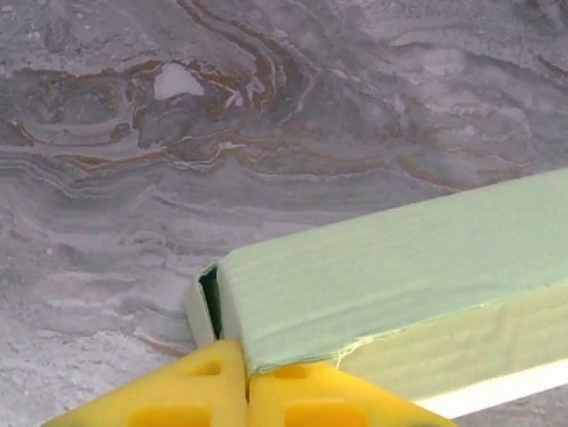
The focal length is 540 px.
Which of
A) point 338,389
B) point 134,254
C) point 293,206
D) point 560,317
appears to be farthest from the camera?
point 293,206

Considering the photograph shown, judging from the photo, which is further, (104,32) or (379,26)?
(379,26)

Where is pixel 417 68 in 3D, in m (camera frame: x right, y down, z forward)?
(0.065, -0.071, 0.263)

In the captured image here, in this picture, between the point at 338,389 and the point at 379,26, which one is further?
the point at 379,26

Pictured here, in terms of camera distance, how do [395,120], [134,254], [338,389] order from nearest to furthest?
[338,389] < [134,254] < [395,120]

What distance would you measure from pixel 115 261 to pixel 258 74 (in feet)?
0.34

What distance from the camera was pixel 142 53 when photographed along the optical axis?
23.1cm

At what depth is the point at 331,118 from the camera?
0.804ft

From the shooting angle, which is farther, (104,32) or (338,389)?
(104,32)

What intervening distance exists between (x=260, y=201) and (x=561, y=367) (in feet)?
0.43

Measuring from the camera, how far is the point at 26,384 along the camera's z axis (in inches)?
7.36

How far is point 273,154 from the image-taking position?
0.23 metres

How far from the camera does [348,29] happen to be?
0.854 feet

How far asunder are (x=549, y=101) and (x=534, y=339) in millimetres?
198

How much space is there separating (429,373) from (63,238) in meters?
0.15

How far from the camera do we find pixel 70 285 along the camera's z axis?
19.9 cm

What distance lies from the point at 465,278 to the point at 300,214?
122 millimetres

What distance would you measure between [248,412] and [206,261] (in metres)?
0.15

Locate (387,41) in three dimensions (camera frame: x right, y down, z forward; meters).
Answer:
(0.051, -0.085, 0.264)

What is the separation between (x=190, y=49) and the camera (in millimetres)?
237

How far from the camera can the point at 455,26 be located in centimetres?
27.6

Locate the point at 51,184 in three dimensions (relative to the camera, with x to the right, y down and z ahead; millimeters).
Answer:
(-93, -11, 207)

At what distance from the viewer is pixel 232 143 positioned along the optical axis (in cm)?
23.0
